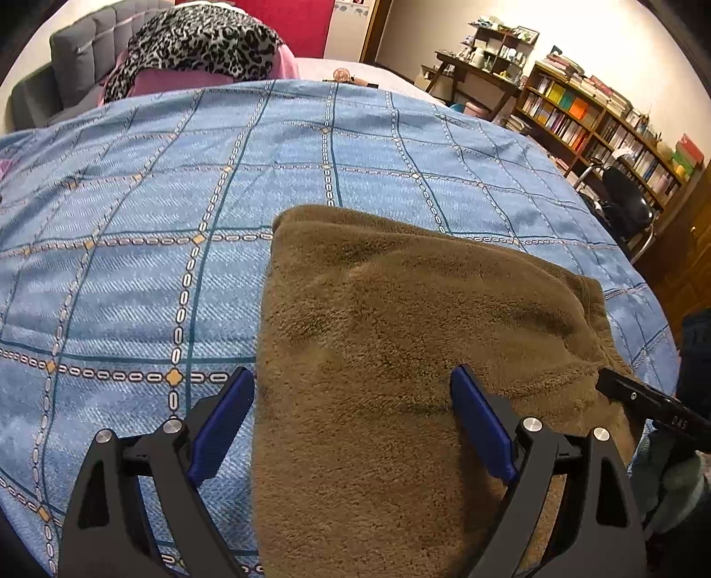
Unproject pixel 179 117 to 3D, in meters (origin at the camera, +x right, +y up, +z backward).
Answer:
(-0.308, 0.313, -0.337)

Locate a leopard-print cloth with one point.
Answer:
(195, 40)

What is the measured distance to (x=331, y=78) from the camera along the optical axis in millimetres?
1279

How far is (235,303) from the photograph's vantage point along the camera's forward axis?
0.638 feet

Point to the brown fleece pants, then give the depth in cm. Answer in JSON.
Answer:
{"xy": [400, 355], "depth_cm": 11.8}

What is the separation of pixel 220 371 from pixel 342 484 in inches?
4.80

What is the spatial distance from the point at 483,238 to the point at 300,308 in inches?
11.11

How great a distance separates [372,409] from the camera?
0.099 m

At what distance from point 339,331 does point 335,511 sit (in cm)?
7.6

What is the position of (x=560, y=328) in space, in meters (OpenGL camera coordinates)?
(0.142, -0.024, -0.148)

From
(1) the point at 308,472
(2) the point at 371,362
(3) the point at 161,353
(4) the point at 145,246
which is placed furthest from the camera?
(4) the point at 145,246

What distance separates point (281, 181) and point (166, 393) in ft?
0.822

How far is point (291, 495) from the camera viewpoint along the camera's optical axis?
73 mm

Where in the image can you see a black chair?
(626,204)

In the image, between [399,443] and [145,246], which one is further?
[145,246]

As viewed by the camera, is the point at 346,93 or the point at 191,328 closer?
the point at 191,328

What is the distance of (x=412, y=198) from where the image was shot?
331mm

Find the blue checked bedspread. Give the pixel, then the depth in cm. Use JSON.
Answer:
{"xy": [133, 289], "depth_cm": 17.3}

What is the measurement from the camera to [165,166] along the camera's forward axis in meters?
0.271

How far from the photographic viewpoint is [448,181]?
38.1 cm

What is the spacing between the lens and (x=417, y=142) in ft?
1.473
